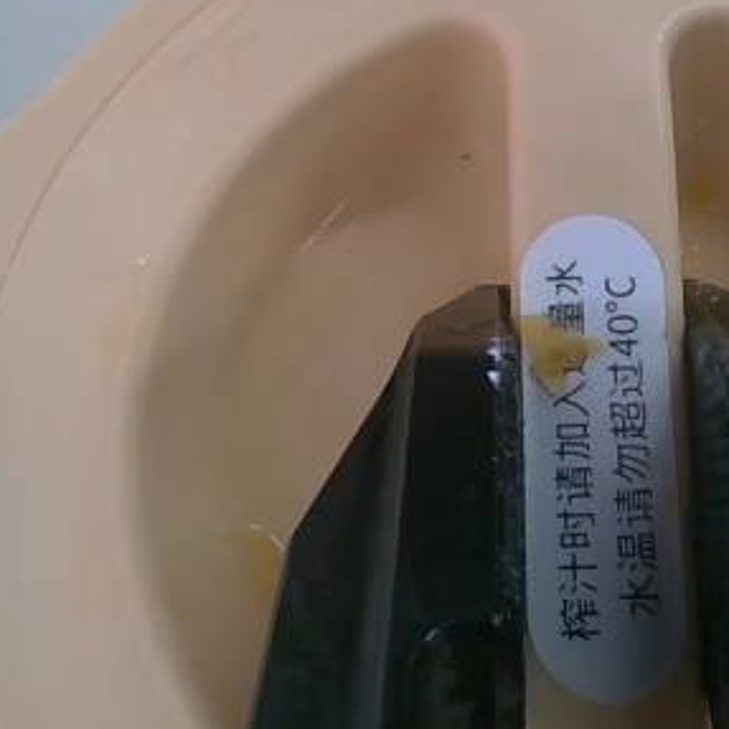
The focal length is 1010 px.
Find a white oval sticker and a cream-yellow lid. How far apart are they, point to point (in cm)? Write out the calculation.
White oval sticker: at (598, 450), depth ≈ 7.9 cm
Cream-yellow lid: at (64, 384), depth ≈ 9.2 cm
Difference in the image plane ≈ 4.8 cm
Depth difference = 9.2 − 7.9 = 1.3 cm
Distance = √(difference in the image plane² + depth difference²) = √(4.8² + 1.3²) = 5.0 cm
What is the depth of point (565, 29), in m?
0.104
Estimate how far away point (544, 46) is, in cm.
10.3
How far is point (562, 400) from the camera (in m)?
0.082
